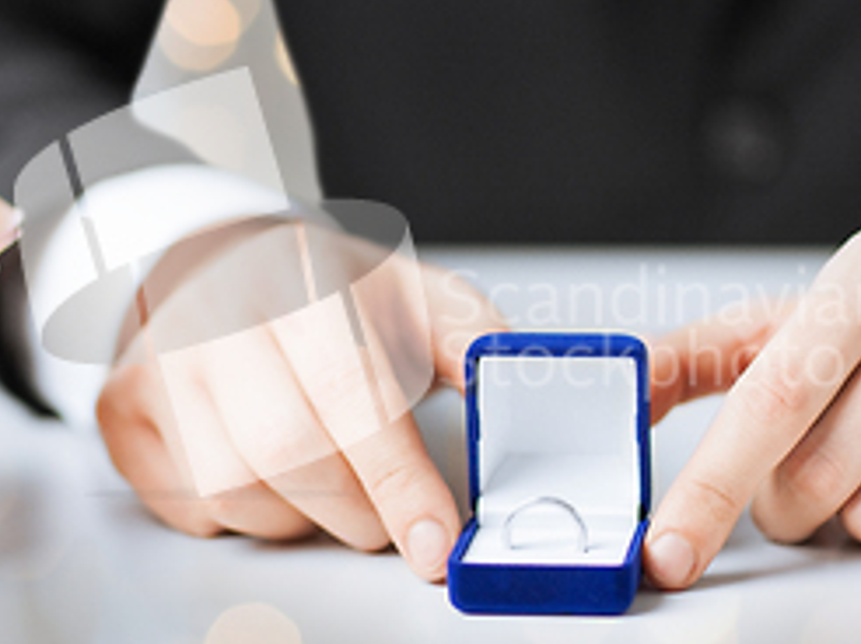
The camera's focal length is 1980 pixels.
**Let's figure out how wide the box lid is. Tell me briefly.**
It measures about 4.4 cm.

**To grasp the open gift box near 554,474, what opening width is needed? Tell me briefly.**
4.3 cm, roughly.

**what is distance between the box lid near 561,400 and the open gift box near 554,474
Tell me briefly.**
Looks like 1.8 cm.

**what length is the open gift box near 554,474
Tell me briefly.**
Around 6.6 cm long.

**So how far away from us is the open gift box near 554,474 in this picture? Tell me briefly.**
Somewhere near 48.4 cm.

